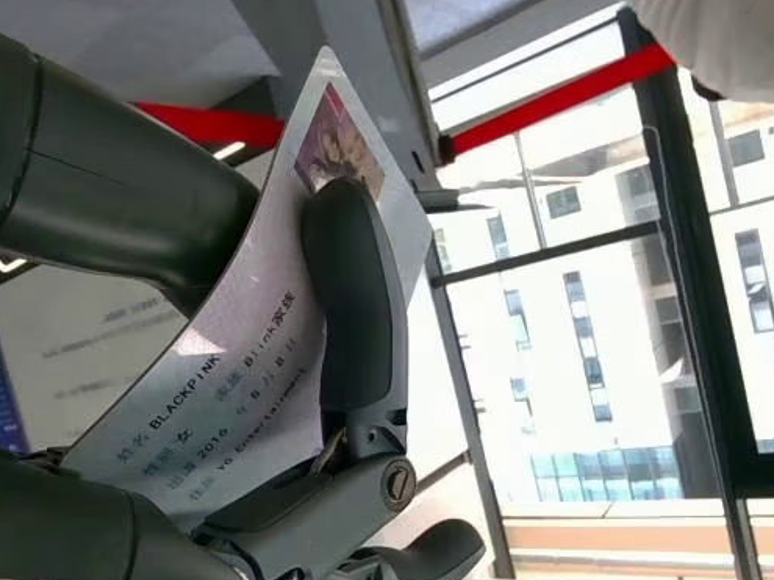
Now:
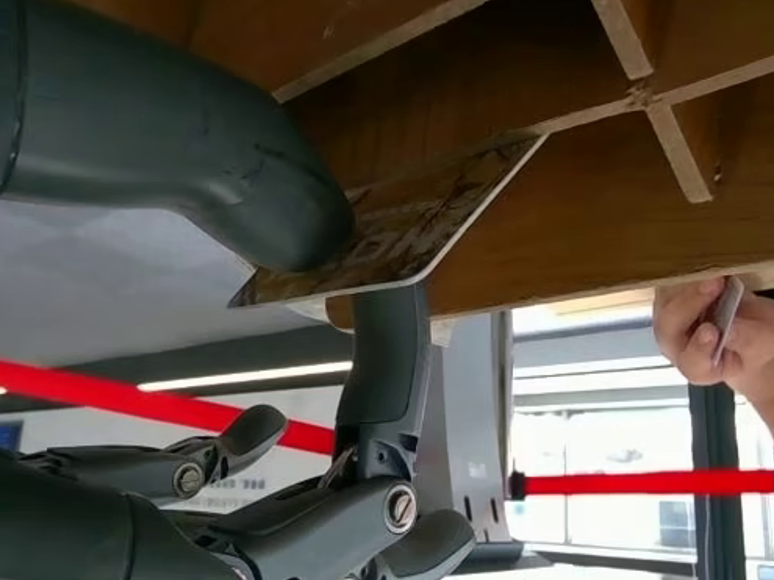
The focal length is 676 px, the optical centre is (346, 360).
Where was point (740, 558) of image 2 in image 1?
[703, 198]
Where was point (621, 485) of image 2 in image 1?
[550, 105]
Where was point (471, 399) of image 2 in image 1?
[368, 55]
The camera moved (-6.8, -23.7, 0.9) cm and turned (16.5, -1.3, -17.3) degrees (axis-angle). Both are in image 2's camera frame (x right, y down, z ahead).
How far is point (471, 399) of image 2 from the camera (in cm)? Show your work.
Same point in image 1: (368, 55)
Lens distortion: small
Without the rotation = (368, 55) rotated by (-16.5, 1.3, 17.3) degrees = (436, 285)
Parallax in y = 285 − 399 = -114 px
Pixels from centre = 285 − 360 = -75 px
Depth = (focal length × move down − pixels from centre × move ahead) ÷ parallax = (676 × (-23.7) − (-75) × 0.9) ÷ (-114) = (-16021.2 − (-67.5)) ÷ (-114) = -15953.7 ÷ (-114) = 139.9 cm
